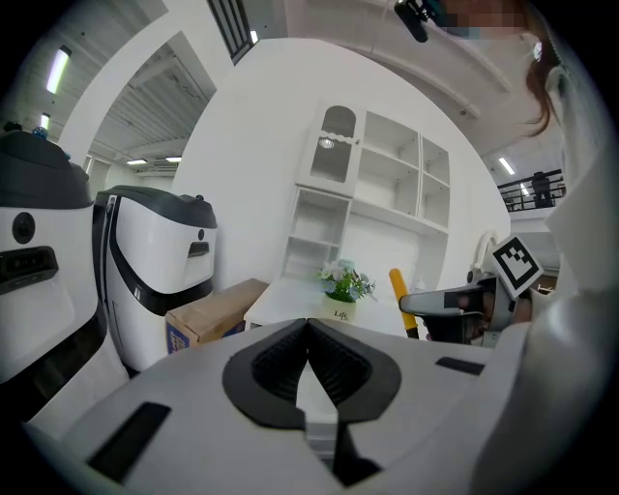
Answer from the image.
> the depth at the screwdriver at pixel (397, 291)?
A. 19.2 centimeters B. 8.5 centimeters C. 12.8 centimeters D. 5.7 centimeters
A. 19.2 centimeters
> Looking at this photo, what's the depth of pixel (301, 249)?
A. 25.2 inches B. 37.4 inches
B. 37.4 inches
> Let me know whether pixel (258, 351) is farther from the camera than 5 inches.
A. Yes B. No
B. No
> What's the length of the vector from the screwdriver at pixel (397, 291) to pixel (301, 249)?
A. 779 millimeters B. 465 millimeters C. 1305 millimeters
A. 779 millimeters
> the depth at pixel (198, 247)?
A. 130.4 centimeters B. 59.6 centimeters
B. 59.6 centimeters
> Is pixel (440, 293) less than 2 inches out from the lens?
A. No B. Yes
A. No
